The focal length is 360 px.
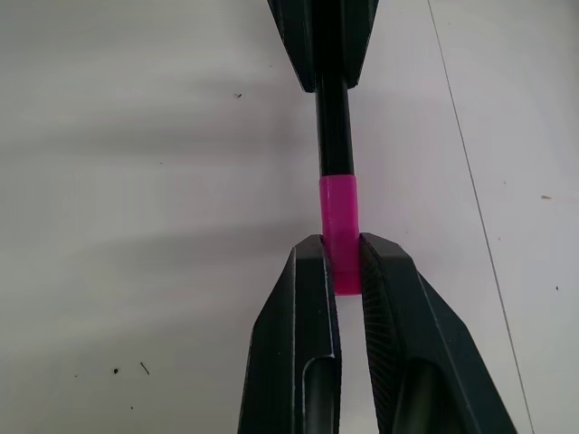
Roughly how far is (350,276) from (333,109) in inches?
1.95

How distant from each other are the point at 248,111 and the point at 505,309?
0.189 metres

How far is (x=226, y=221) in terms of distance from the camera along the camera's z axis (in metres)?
0.167

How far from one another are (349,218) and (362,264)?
1.4 cm

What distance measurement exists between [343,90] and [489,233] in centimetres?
16.5

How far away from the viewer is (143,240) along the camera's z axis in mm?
151

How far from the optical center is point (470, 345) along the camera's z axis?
62 mm

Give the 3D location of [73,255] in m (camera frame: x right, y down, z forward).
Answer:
(-0.083, 0.015, 0.139)

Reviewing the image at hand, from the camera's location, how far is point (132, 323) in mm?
142

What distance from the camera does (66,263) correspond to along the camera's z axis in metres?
0.137

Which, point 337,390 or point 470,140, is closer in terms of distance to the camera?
point 337,390

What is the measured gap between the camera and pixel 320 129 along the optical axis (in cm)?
10.8

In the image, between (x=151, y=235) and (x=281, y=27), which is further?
(x=151, y=235)

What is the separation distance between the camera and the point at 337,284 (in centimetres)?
9.6

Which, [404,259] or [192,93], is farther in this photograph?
[192,93]

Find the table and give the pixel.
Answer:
[136,181]

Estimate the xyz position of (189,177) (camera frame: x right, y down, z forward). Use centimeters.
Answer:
(-4.4, -1.8, 16.6)

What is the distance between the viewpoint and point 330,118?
10.7 centimetres
